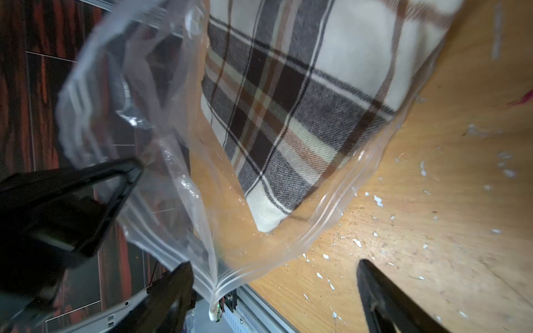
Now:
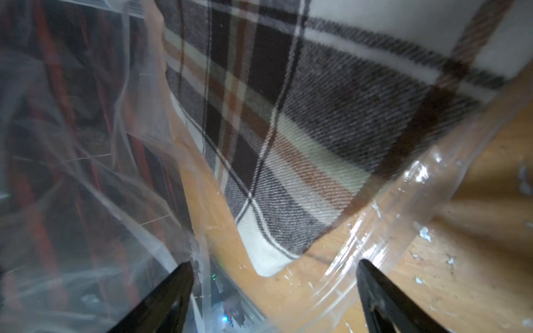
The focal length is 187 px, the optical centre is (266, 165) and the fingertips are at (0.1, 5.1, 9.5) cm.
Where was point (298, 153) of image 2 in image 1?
[299, 141]
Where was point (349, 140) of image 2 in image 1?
[328, 132]
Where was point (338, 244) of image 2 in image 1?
[313, 208]
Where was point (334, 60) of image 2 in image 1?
[325, 92]
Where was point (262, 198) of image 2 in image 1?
[271, 173]
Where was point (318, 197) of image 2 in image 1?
[308, 167]
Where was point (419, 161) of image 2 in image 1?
[361, 147]
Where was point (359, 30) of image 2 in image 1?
[337, 79]
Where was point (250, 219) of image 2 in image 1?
[259, 189]
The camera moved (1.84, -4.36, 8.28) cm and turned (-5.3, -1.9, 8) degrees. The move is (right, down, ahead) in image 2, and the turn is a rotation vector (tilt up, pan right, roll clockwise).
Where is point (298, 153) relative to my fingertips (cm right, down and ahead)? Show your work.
Same point in image 1: (299, 141)
Lens distortion: small, but non-square pixels can throw off triangulation
Depth: about 12.7 cm
Right of the camera = (x - centre x) * depth / focal length = (298 - 266) * 12.7 / 187 = 2.2 cm
Down from the camera = (y - centre y) * depth / focal length = (153 - 165) * 12.7 / 187 = -0.8 cm
Offset = (right, down, depth) - fingertips = (2.2, -0.8, 12.7) - (0.1, 5.1, 9.5) = (2.1, -5.9, 3.2) cm
Between the fingers? no
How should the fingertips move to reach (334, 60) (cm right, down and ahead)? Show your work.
Same point in image 1: (325, 92)
Lens distortion: small
With the camera's turn undone = (325, 92) rotated by (5.3, 1.9, -8) degrees = (322, 62)
Disparity in x = 322 - 334 = -12 px
Pixels from centre = 322 - 266 = 56 px
Depth = (focal length * move right - pixels from centre * move ahead) / disparity = (187 * 1.84 - 56 * 8.28) / (-12) = (344.08 - 463.68) / (-12) = -119.6 / (-12) = 10.0 cm
Right of the camera: about 3.6 cm
Down from the camera: about -5.2 cm
Offset = (right, down, depth) - fingertips = (3.6, -5.2, 10.0) - (0.1, 5.1, 9.5) = (3.5, -10.3, 0.5) cm
Between the fingers? no
